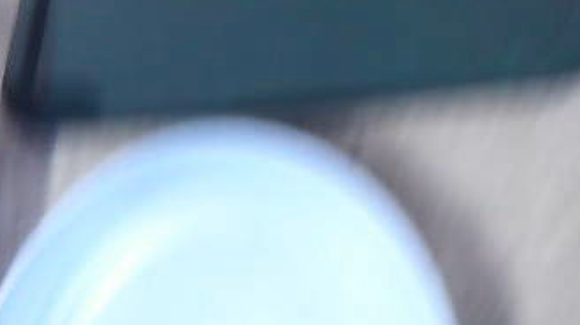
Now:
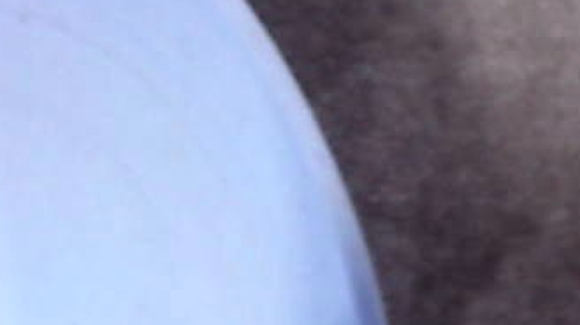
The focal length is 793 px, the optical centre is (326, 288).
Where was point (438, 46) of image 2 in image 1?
[469, 228]
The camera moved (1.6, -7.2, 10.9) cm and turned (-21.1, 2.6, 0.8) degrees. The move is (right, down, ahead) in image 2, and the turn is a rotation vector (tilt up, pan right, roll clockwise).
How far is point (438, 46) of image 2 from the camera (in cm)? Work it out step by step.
In image 1: (469, 228)
Lens distortion: small
Corrected for the turn = (469, 228) rotated by (21.1, -2.6, -0.8) degrees = (441, -89)
Shift in y = -89 - 46 = -135 px
Pixels from centre = -89 - 288 = -377 px
Depth = (focal length × move down - pixels from centre × move ahead) / shift = (793 × (-7.2) - (-377) × 10.9) / (-135) = (-5709.6 - (-4109.3)) / (-135) = -1600.3 / (-135) = 11.9 cm
